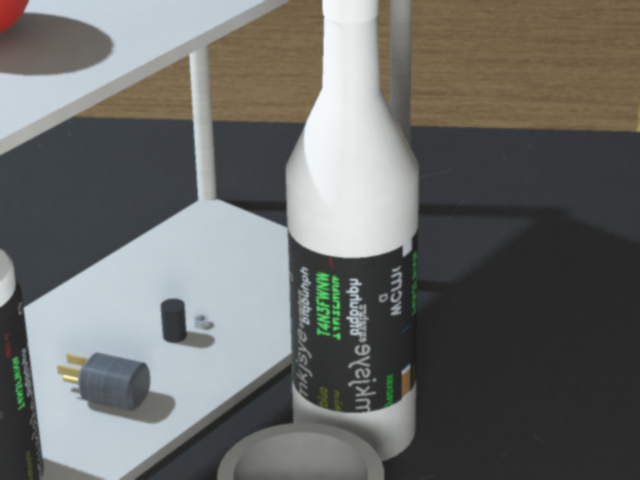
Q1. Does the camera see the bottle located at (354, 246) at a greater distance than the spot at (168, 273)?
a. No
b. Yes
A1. a.

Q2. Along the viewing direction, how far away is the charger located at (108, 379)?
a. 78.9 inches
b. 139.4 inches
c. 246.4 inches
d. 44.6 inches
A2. d.

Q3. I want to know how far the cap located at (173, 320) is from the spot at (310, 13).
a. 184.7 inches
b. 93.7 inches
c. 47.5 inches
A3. b.

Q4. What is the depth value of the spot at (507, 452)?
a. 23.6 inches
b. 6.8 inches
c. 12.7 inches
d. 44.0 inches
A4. d.

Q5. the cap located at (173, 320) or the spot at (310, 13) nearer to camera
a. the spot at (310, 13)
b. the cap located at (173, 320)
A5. b.

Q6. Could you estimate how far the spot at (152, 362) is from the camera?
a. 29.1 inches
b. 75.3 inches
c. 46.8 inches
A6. c.

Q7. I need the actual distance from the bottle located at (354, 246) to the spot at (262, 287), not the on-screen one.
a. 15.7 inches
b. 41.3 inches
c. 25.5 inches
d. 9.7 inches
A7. d.

